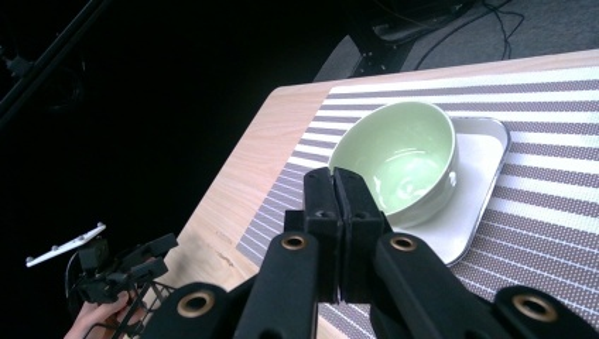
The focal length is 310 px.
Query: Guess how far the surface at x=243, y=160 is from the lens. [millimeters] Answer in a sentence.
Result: In this image, the depth of the surface at x=243, y=160 is roughly 582 mm.
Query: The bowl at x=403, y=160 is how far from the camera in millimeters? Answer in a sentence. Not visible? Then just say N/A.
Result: Judging by eye, the bowl at x=403, y=160 is 317 mm from the camera.
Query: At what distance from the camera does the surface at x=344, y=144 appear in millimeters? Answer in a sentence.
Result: The image puts the surface at x=344, y=144 at a depth of 315 mm.
